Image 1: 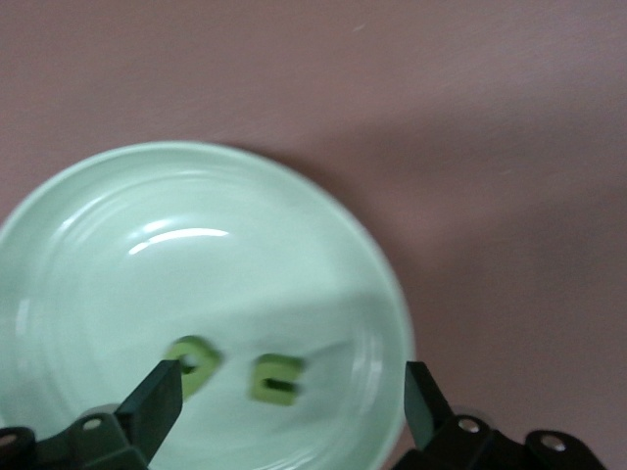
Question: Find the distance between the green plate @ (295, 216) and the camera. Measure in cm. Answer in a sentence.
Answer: The z-distance from the camera to the green plate @ (295, 216) is 17.4 centimetres.

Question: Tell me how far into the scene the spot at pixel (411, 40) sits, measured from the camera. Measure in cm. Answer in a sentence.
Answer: The spot at pixel (411, 40) sits 16.4 centimetres from the camera.

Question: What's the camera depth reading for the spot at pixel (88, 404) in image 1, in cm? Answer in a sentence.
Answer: The spot at pixel (88, 404) in image 1 has a depth from the camera of 20.0 centimetres.

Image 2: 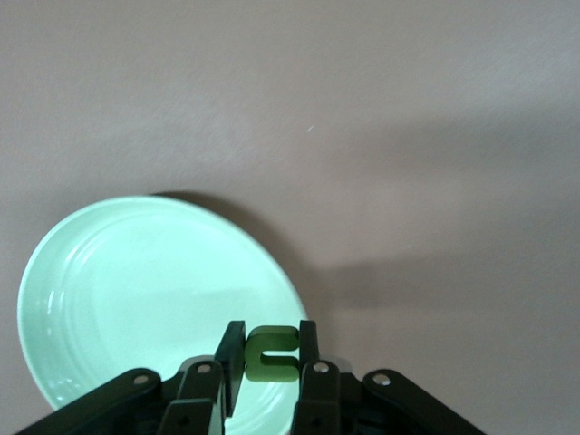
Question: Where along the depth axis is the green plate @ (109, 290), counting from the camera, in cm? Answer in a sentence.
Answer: As far as I can tell, the green plate @ (109, 290) is 24.5 centimetres from the camera.

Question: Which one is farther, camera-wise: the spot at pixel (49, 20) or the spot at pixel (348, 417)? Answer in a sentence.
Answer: Between the spot at pixel (49, 20) and the spot at pixel (348, 417), the more distant from the lens is the spot at pixel (49, 20).

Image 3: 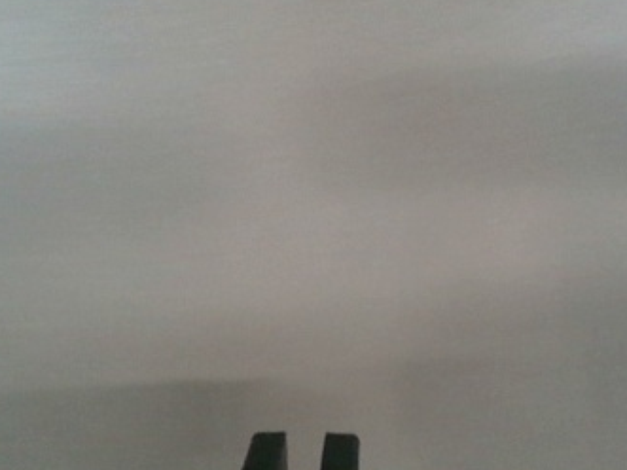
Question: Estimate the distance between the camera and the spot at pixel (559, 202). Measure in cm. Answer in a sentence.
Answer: The depth at the spot at pixel (559, 202) is 18.8 centimetres.

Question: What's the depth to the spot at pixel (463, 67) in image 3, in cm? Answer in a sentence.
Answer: In camera coordinates, the spot at pixel (463, 67) in image 3 has a depth of 18.2 centimetres.

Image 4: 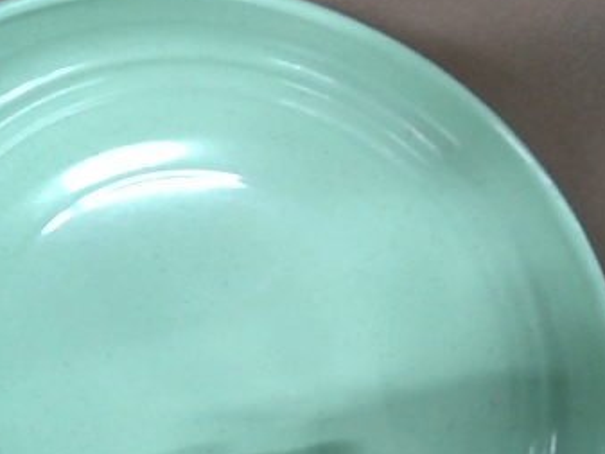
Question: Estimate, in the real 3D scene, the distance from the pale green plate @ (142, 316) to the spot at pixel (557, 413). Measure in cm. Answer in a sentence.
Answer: The Euclidean distance from the pale green plate @ (142, 316) to the spot at pixel (557, 413) measures 10.3 centimetres.

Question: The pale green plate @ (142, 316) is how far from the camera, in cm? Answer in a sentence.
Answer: The pale green plate @ (142, 316) lies at roughly 17.5 centimetres from the camera.

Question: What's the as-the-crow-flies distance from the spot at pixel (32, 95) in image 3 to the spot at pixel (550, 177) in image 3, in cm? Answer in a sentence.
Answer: A string stretched from the spot at pixel (32, 95) in image 3 to the spot at pixel (550, 177) in image 3 would measure 13.4 centimetres.

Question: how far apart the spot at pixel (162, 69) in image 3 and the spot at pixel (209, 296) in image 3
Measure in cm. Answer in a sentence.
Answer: From the spot at pixel (162, 69) in image 3 to the spot at pixel (209, 296) in image 3 it is 6.0 centimetres.

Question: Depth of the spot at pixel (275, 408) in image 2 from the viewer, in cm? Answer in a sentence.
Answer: From where the picture was taken, the spot at pixel (275, 408) in image 2 is about 23.6 centimetres away.

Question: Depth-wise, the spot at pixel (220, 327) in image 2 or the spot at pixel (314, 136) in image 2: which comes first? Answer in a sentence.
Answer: Looking at the spot at pixel (220, 327) in image 2 and the spot at pixel (314, 136) in image 2, the camera sits closer to the spot at pixel (314, 136) in image 2.

